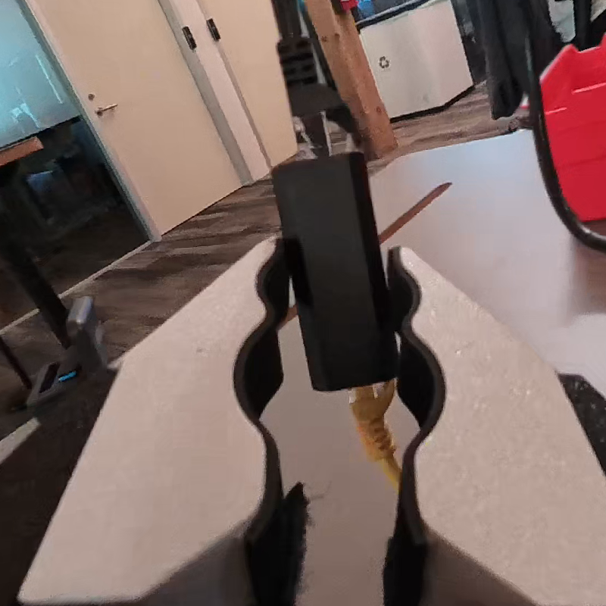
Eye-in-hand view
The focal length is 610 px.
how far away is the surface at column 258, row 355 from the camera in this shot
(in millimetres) 100 millimetres
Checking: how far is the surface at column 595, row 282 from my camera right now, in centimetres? 38.8 centimetres
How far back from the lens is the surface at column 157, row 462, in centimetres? 8.0 centimetres
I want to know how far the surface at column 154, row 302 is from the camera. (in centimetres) 308.6 centimetres
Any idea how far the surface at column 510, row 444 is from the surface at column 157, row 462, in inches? 1.8 inches
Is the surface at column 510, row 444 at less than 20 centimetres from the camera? yes
